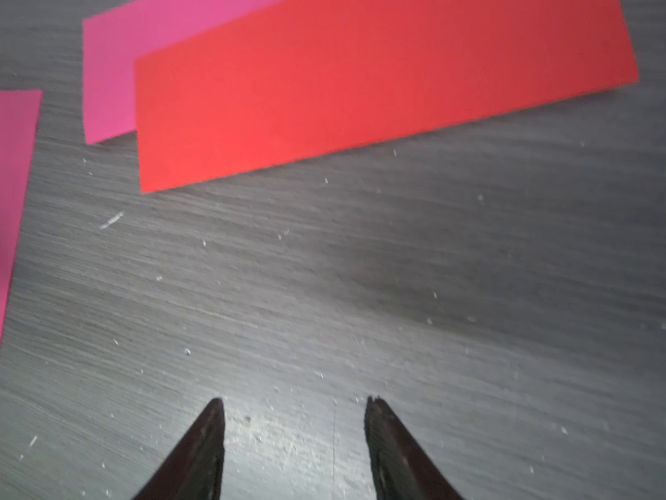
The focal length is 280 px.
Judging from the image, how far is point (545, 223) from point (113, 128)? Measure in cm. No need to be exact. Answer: 29 centimetres
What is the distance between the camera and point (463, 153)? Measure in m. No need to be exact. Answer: I'd say 0.17 metres.
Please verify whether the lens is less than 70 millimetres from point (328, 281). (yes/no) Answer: No.
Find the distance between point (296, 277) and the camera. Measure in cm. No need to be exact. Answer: It's roughly 18 centimetres from the lens.
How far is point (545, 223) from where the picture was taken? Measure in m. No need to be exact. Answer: Somewhere near 0.16 metres.
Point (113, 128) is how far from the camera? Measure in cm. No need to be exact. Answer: 20 centimetres.
